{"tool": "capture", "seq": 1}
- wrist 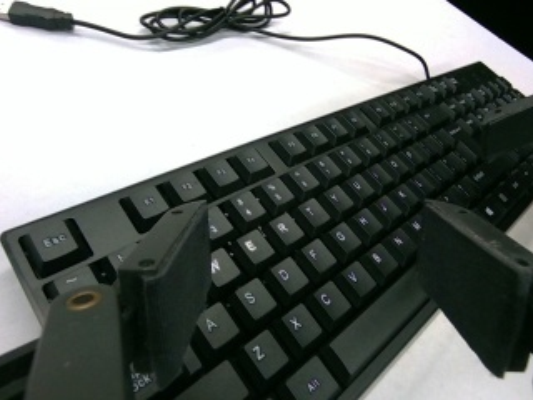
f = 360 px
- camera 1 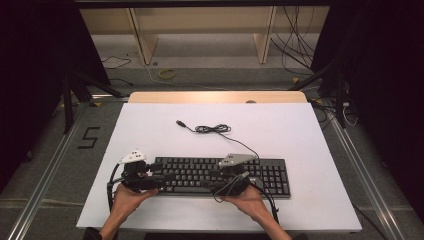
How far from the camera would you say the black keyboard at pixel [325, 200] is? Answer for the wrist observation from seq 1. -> About 18.9 cm.
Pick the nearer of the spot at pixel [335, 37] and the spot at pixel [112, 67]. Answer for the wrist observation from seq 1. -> The spot at pixel [112, 67].
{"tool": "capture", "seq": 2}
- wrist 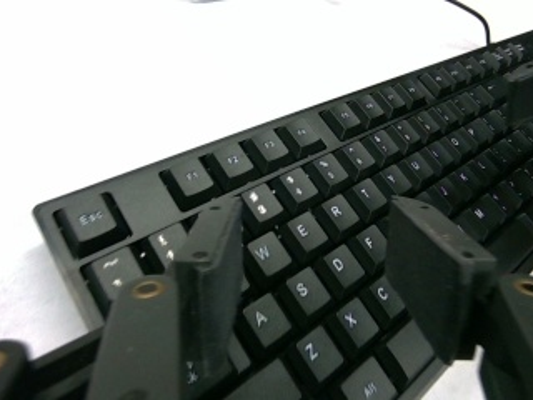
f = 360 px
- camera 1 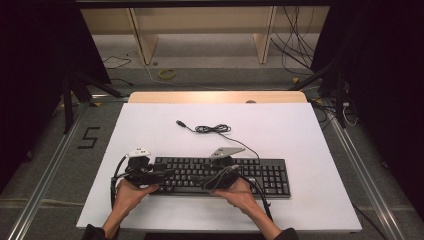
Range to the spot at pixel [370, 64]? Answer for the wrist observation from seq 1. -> About 33.4 cm.
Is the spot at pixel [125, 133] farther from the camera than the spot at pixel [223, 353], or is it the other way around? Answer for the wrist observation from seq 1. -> The spot at pixel [125, 133].
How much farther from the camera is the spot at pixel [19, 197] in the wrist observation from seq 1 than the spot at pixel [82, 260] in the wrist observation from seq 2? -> 4.8 cm.
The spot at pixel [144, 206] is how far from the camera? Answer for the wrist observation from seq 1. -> About 15.7 cm.
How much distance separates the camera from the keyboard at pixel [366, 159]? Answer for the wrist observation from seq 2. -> About 16.9 cm.
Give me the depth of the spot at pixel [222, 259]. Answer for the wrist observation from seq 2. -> About 7.6 cm.
